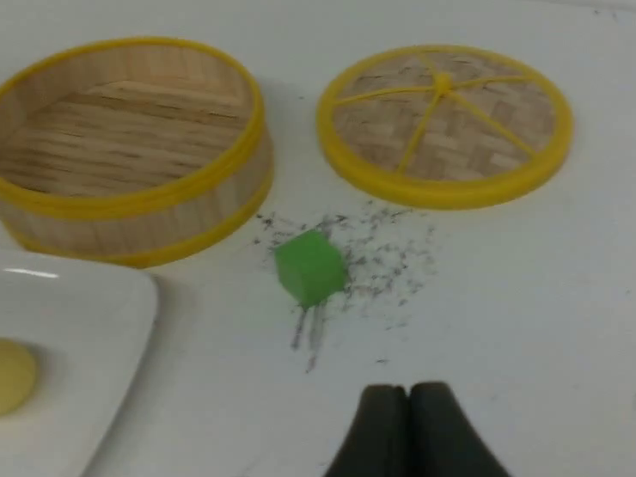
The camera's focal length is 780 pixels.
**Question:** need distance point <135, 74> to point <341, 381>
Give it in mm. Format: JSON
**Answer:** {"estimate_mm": 360}

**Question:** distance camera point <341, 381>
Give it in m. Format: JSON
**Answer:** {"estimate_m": 0.497}

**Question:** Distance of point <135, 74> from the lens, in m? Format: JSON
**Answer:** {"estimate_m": 0.704}

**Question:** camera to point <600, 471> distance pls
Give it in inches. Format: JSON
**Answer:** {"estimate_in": 17.2}

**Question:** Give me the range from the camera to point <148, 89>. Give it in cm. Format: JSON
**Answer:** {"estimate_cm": 70.1}

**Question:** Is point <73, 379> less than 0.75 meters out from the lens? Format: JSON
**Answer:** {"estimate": true}

